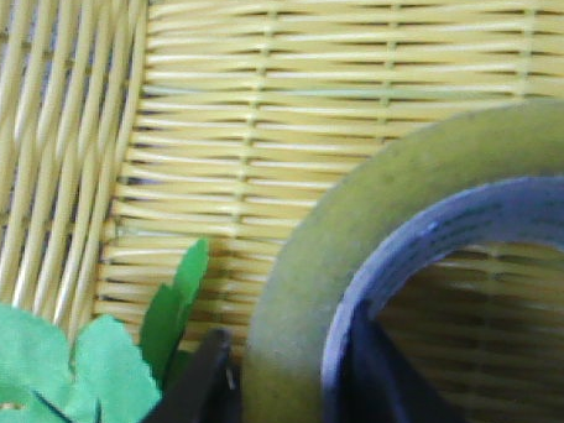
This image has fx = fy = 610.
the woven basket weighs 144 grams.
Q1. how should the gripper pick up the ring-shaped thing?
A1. pinch its rim, one finger inside

Q2. Determine whether the point at <88, 68> or the point at <128, 364> is closer to the camera.
A2. The point at <128, 364>

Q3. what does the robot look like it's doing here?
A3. it seems to be reaching for a ring-shaped object, either to pick it up or set it down.

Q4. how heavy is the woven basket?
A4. the woven basket weighs 144 grams.

Q5. What distance is the tape at pixel <411, 208> from the camera at?
A5. 10.7 centimetres

Q6. does the point at <224, 317> sit closer to the lens than the point at <71, 406> does
A6. No

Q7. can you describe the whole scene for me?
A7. a thick olive-coloured ring with a bluish inner side lies on a pale yellow woven surface. some bright green leaf shapes are in the lower left corner. blurry dark shapes, probably the gripper's fingers, are at the bottom.

